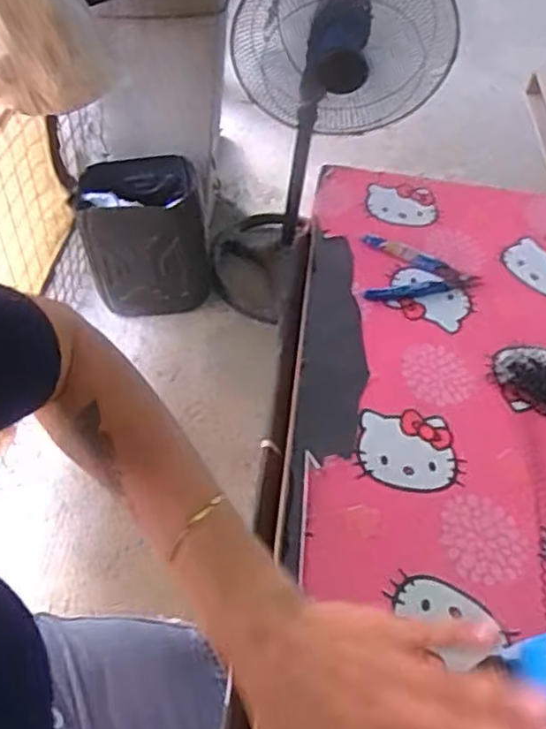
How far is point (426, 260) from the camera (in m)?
0.677
